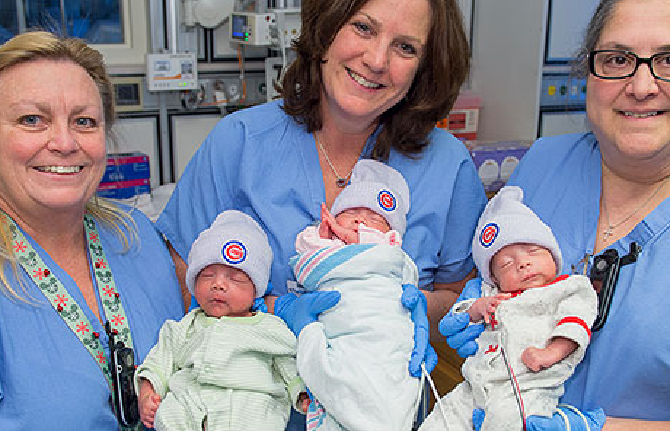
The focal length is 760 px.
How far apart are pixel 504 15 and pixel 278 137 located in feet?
7.99

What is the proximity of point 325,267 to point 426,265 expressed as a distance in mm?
313

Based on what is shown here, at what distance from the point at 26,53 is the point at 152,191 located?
2138 millimetres

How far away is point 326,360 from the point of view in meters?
1.27

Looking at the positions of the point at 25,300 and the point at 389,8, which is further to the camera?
the point at 389,8

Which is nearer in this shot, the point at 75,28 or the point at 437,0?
the point at 437,0

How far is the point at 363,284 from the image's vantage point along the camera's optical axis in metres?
1.35

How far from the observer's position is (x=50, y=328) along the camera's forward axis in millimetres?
1212

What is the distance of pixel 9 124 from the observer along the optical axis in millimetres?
1212

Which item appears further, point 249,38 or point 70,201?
point 249,38

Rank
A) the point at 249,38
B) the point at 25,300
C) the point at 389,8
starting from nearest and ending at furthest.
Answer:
the point at 25,300 → the point at 389,8 → the point at 249,38

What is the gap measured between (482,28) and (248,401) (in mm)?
3043

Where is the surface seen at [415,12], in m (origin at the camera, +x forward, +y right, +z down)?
(1.54, 0.16, -0.40)

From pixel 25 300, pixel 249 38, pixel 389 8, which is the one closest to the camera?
pixel 25 300

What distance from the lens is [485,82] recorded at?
389cm

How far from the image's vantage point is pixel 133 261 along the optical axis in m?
1.42

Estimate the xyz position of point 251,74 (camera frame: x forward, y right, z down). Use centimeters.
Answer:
(348, -38, -63)

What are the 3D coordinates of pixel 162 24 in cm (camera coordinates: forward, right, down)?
(327, -73, -80)

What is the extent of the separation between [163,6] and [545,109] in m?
1.86

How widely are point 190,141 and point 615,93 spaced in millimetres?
2455

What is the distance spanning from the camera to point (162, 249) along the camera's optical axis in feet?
4.94

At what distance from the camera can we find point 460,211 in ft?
5.48

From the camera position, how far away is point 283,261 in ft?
5.07
